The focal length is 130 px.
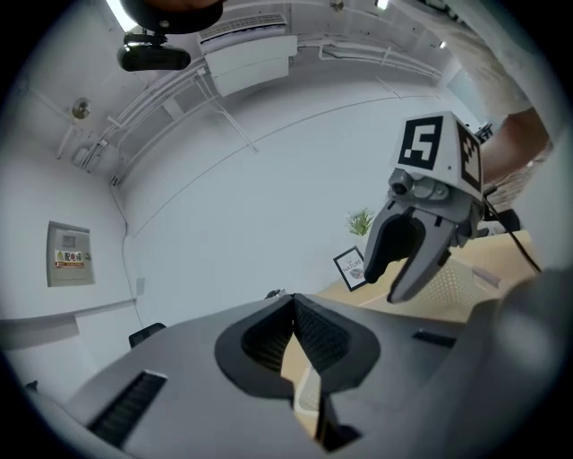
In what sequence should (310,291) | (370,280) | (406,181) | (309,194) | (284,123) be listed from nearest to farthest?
(406,181) → (370,280) → (310,291) → (309,194) → (284,123)

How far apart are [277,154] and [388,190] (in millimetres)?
1004

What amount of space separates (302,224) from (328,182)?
40.7 cm

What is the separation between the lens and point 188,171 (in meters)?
1.063

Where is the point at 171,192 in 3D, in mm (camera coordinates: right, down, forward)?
(-1110, -347, 1037)

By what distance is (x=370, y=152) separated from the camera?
106.8cm

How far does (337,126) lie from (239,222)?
130.8 cm

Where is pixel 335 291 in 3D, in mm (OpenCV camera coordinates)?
(286, 380, 744)

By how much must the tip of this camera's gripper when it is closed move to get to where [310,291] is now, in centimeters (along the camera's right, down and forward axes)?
(15.3, 39.9, 79.7)

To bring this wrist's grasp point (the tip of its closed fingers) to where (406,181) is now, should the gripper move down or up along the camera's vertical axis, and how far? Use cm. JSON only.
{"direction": "up", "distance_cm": 10.8}

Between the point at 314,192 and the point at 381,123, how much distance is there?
50.69 inches

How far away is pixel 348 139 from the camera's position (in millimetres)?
1092

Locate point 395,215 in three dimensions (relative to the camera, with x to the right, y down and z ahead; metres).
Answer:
(0.151, -0.018, 0.161)

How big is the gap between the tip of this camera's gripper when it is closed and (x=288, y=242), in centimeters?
85.4

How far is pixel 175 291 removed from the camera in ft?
2.988

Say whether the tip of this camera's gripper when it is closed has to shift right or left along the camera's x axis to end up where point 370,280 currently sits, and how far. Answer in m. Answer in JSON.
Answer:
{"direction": "right", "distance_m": 0.127}

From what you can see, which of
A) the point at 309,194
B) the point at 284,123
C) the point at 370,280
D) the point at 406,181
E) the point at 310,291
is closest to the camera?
the point at 406,181

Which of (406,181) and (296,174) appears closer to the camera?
(406,181)

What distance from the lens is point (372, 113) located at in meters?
1.159

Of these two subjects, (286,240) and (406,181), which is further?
(286,240)

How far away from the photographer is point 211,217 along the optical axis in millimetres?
1001

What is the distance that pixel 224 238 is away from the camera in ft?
3.197

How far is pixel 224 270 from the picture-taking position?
3.087ft

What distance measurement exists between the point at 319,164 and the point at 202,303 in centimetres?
148.5

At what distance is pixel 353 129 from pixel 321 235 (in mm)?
1143

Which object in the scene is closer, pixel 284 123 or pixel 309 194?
pixel 309 194

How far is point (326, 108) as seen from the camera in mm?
1164
